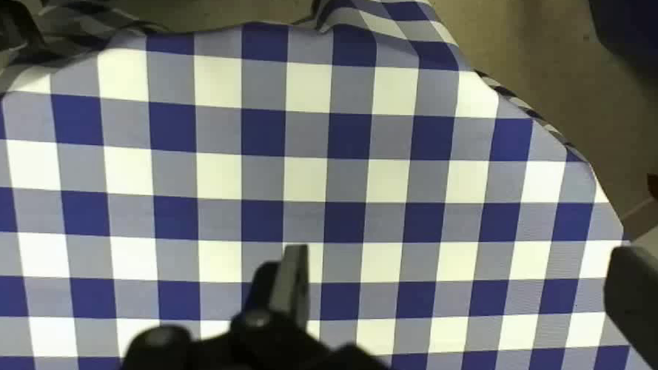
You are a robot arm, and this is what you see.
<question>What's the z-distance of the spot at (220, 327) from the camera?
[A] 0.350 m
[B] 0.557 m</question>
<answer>B</answer>
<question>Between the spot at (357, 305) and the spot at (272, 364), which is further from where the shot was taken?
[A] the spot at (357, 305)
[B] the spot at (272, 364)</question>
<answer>A</answer>
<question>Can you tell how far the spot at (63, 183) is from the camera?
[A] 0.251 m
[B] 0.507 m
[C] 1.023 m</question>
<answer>B</answer>
